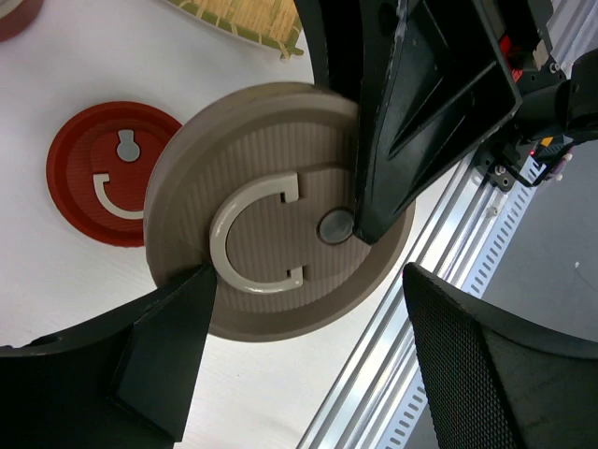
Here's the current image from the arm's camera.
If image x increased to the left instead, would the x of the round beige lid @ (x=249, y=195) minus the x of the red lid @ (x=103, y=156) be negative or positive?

negative

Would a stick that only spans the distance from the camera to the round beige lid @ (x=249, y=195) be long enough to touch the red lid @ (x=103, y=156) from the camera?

no

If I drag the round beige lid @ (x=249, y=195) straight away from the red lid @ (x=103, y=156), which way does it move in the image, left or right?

right

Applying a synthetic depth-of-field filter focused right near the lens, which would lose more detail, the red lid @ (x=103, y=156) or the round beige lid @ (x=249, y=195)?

the red lid

